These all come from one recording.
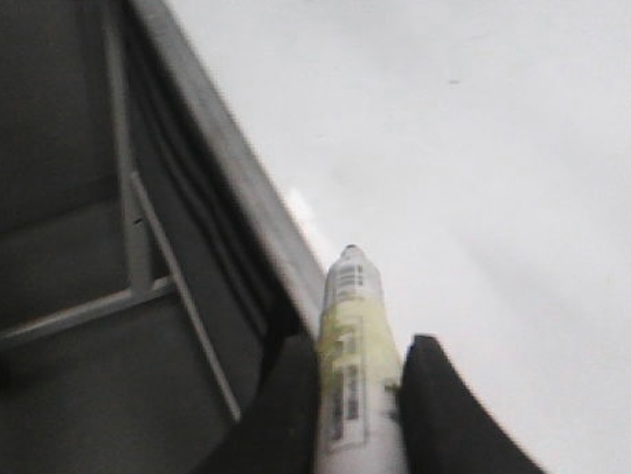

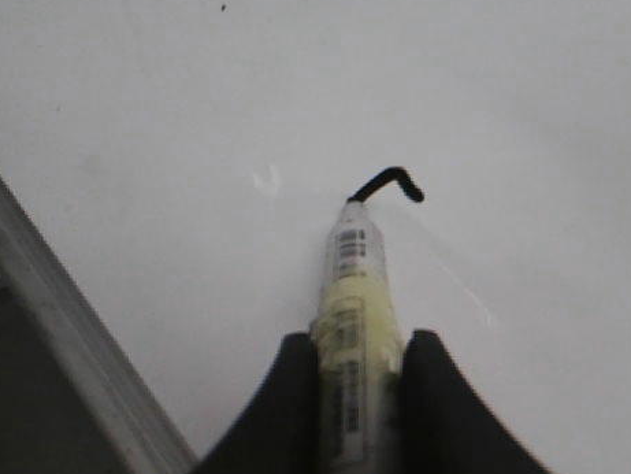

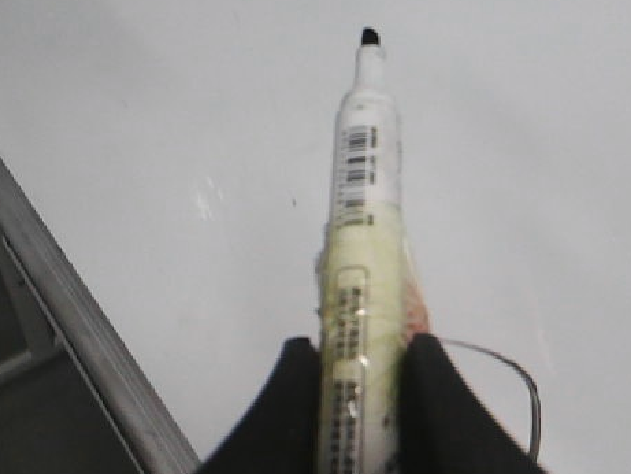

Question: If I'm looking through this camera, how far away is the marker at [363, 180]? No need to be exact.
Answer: 13 cm

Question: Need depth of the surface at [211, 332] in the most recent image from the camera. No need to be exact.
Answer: 30 cm

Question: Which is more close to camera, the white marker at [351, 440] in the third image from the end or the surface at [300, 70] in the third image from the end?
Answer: the white marker at [351, 440] in the third image from the end

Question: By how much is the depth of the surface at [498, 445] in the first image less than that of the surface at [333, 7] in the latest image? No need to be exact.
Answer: 25 cm

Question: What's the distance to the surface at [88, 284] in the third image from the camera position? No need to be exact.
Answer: 32 cm

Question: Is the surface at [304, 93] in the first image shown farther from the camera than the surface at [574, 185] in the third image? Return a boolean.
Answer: true

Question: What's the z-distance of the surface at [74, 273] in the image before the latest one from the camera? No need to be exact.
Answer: 22 cm

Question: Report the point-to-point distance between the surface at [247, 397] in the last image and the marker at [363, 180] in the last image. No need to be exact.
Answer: 19 cm

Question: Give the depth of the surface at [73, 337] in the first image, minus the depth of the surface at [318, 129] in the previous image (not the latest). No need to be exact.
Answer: 96 cm

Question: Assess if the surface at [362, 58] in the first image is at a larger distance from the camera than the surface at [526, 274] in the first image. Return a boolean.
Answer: true

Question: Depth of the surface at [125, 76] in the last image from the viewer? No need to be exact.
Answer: 34 cm

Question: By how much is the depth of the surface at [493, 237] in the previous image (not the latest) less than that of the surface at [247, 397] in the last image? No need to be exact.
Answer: 10 cm

